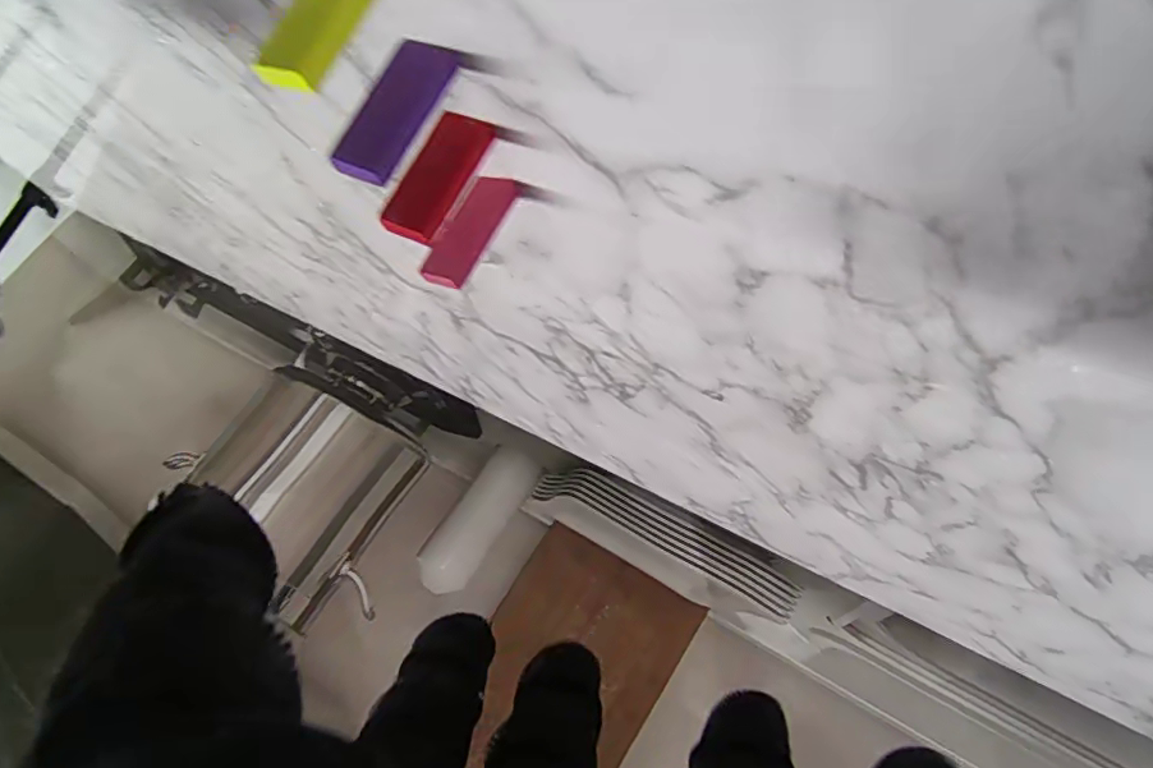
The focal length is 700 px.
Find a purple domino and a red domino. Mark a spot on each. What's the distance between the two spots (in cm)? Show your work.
Purple domino: at (422, 68), depth ≈ 19.9 cm
Red domino: at (462, 136), depth ≈ 22.4 cm
Difference in the image plane ≈ 1.3 cm
Depth difference = 22.4 - 19.9 = 2.5 cm
Distance = sqrt(difference in the image plane^2 + depth difference^2) = sqrt(1.3^2 + 2.5^2) = 2.8 cm
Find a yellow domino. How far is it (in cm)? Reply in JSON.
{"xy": [315, 30], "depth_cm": 16.7}
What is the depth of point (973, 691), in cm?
51.8
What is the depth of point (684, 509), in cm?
60.3
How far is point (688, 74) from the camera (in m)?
0.159
